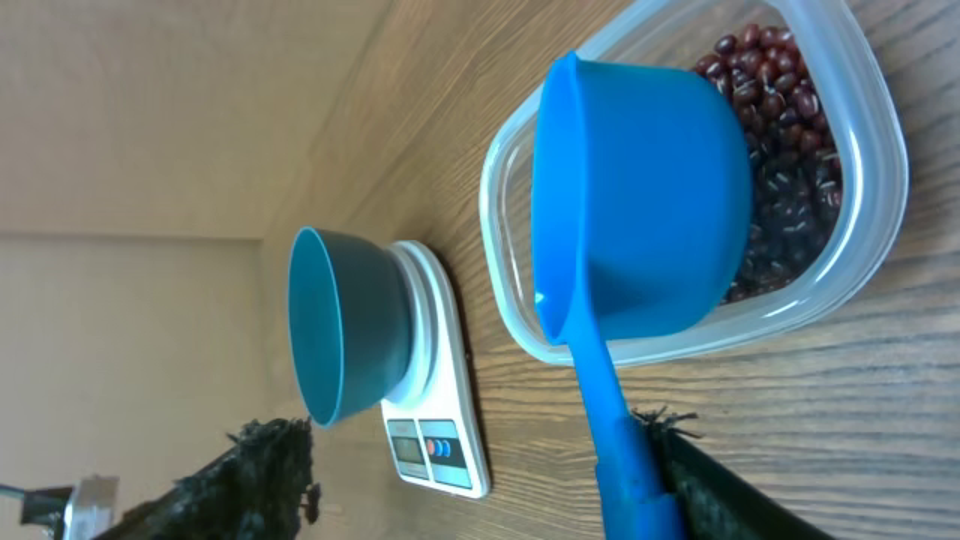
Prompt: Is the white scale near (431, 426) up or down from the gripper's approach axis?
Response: down

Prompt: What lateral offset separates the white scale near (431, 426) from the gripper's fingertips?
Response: 0.039 metres to the left

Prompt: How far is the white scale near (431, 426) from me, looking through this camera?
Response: 0.412 metres

